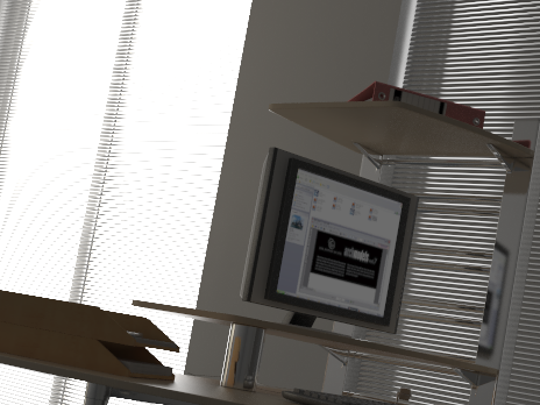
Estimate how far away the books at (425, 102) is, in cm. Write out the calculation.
Endpoints: (360, 91), (485, 116)
Actual size: about 34.1 cm
Size in pixels = sqrt((485 - 360)^2 + (116 - 91)^2) = 127 px
Focal length: about 1030 px
Depth = focal length * actual size / size in pixels = 1030 * 34.1 / 127 = 276.6 cm
